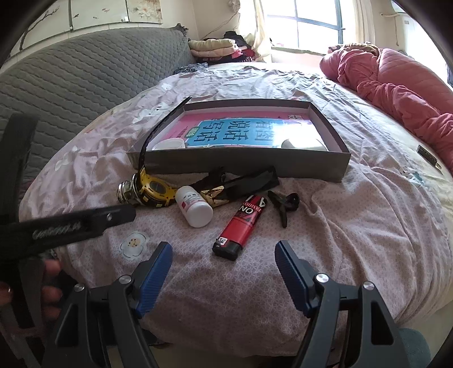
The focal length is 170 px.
the red lighter near (241, 226) grip opening:
2.2 cm
the shallow grey cardboard box near (255, 161) vs the red lighter near (241, 226) nearer camera:
The red lighter
